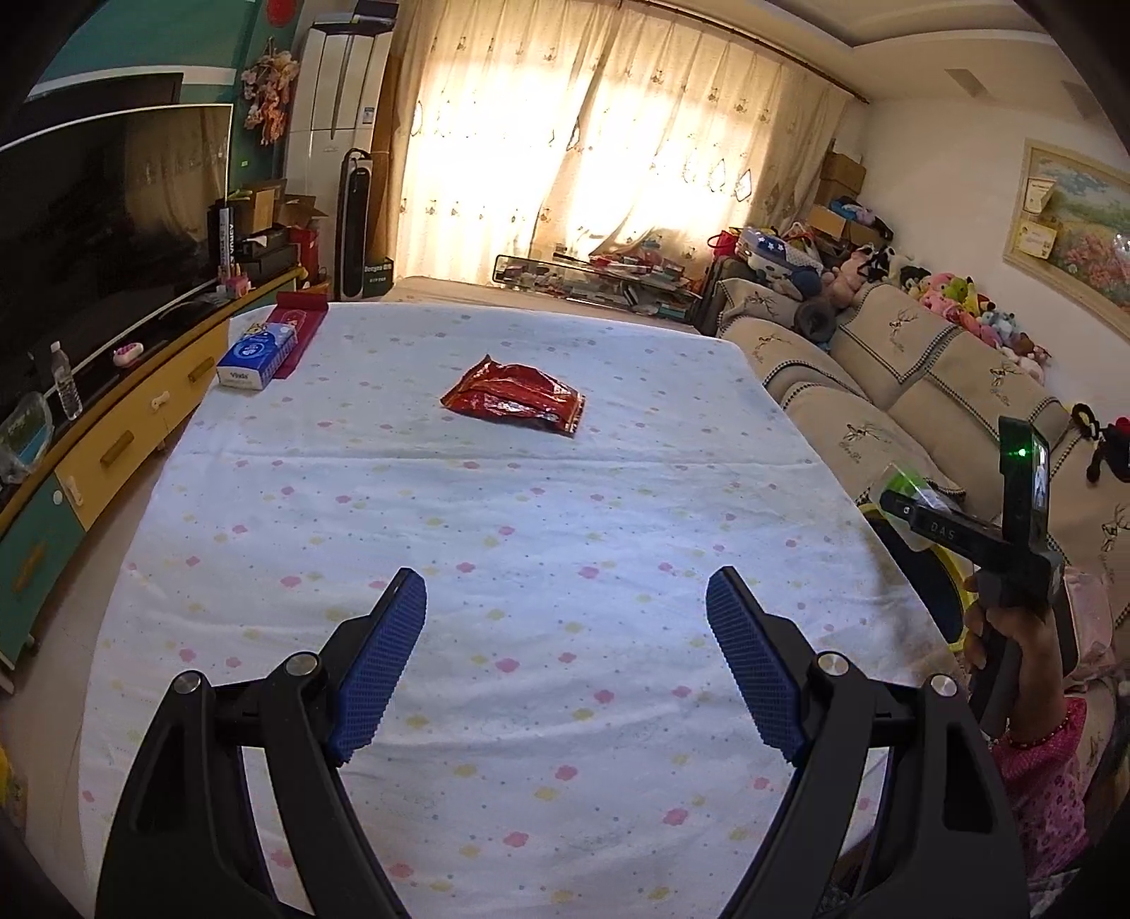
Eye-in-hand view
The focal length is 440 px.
Poking the red pouch at x=297, y=333 so it moves away from the image's vertical centre line: right or left side?
=> right
If I put my fingers on the right side of the red pouch at x=297, y=333, from the camera's view, are they between the red pouch at x=297, y=333 and the jar at x=901, y=485?
=> yes
If a sheet slid horizontally across the camera's lens and covered the red snack wrapper at x=516, y=400 before the jar at x=901, y=485, which side did it come in from, right or left?
=> left
